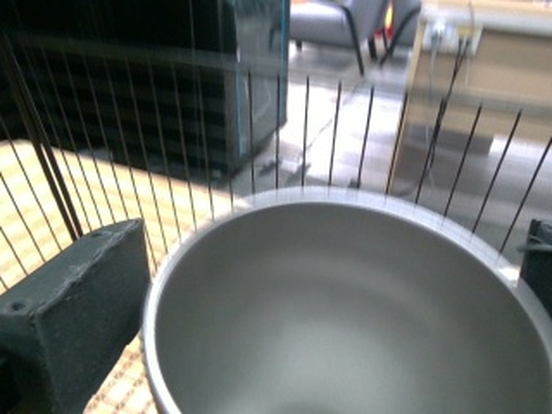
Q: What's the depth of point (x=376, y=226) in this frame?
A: Its depth is about 115 millimeters.
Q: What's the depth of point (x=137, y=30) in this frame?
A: Its depth is about 1213 millimeters.
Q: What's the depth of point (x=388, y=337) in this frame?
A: Its depth is about 112 millimeters.
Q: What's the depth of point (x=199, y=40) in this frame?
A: Its depth is about 1212 millimeters.
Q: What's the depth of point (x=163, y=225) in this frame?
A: Its depth is about 335 millimeters.
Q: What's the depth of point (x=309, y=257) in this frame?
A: Its depth is about 120 millimeters.
